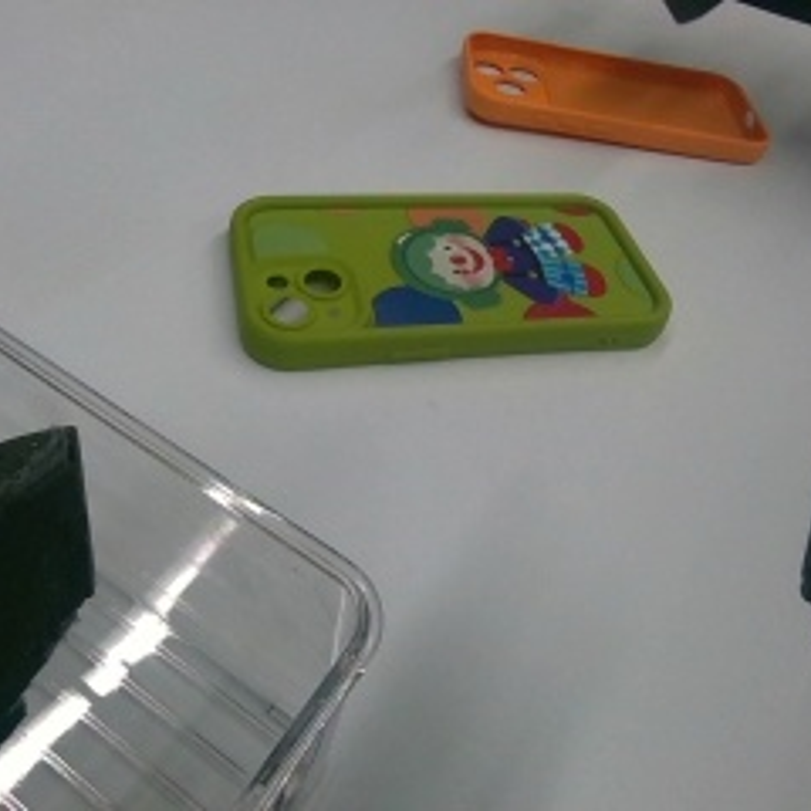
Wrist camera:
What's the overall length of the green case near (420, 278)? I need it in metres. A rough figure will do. close to 0.15 metres
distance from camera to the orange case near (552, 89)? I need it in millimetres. Somewhere near 374 millimetres.
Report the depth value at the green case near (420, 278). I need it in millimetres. The green case near (420, 278) sits about 252 millimetres away.
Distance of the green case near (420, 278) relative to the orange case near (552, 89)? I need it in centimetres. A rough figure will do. Straight line: 19 centimetres.
